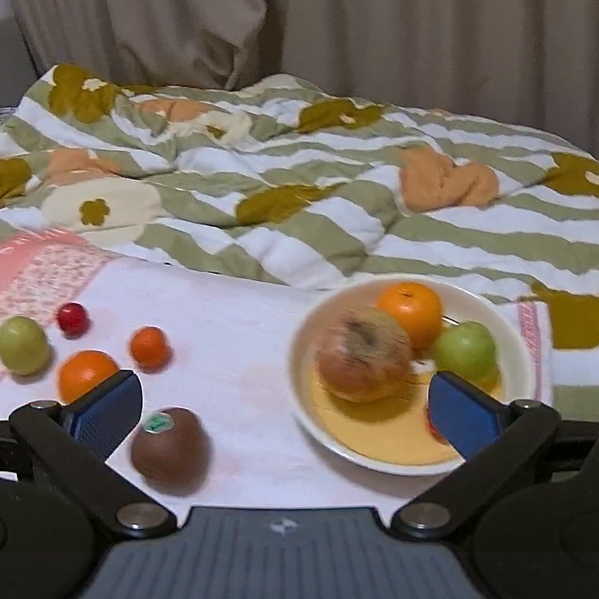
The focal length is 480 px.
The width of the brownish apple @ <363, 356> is 7.0 cm.
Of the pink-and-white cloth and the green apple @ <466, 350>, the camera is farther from the pink-and-white cloth.
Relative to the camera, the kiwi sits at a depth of 30.7 cm.
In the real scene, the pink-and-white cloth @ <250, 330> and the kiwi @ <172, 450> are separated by 15.7 cm, point to point.
